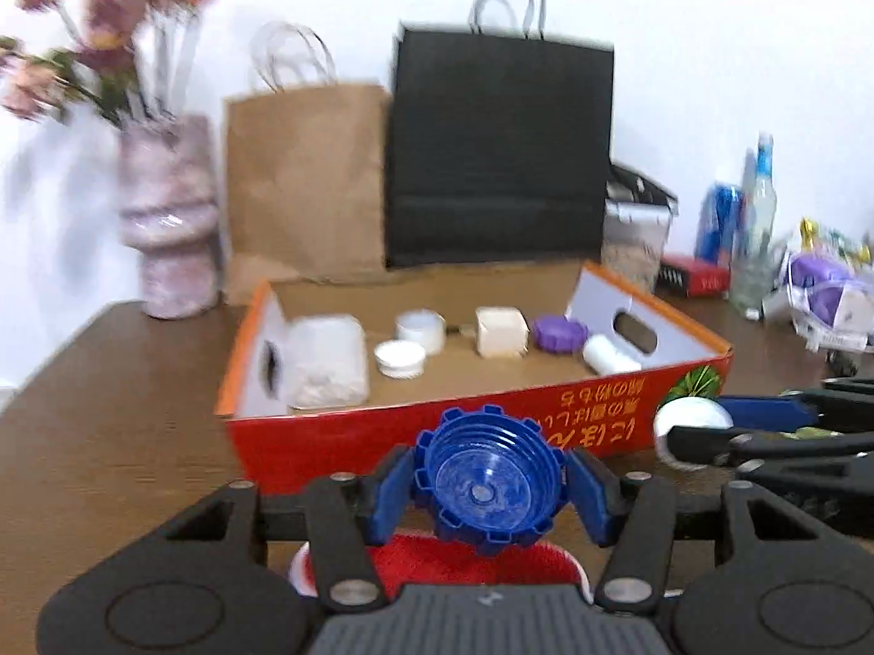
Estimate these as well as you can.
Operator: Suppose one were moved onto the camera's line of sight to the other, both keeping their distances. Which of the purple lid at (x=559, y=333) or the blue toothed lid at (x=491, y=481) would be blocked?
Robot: the purple lid
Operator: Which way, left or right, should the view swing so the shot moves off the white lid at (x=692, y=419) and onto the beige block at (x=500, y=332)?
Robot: left
